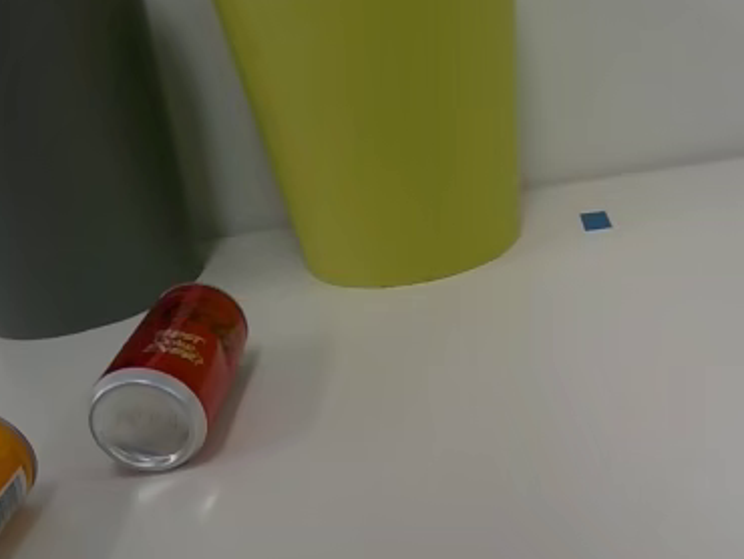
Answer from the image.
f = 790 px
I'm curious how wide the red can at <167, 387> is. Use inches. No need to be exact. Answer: The true width of the red can at <167, 387> is 2 inches.
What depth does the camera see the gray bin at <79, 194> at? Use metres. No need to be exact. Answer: Seen from the camera, the gray bin at <79, 194> lies at a depth of 0.50 metres.
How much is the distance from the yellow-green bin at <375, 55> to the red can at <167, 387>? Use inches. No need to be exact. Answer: The distance separating the yellow-green bin at <375, 55> and the red can at <167, 387> is roughly 9 inches.
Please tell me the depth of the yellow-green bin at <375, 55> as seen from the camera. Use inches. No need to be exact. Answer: The yellow-green bin at <375, 55> appears at a camera distance of 17 inches.
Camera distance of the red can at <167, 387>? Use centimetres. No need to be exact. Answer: The z-distance from the camera to the red can at <167, 387> is 34 centimetres.
